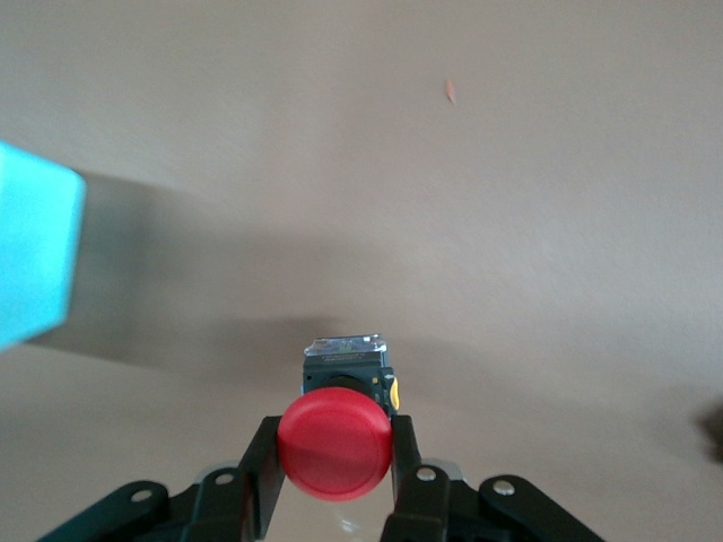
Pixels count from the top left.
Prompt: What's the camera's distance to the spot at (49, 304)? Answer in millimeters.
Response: 247 mm.

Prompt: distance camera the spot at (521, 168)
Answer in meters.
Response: 0.257 m.

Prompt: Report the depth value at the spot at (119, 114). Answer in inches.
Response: 10.0 in.

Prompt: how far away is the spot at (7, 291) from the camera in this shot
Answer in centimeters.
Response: 21.3 cm.

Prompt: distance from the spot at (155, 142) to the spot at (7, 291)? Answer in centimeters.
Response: 10.9 cm.

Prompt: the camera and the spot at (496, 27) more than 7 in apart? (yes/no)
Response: Yes.

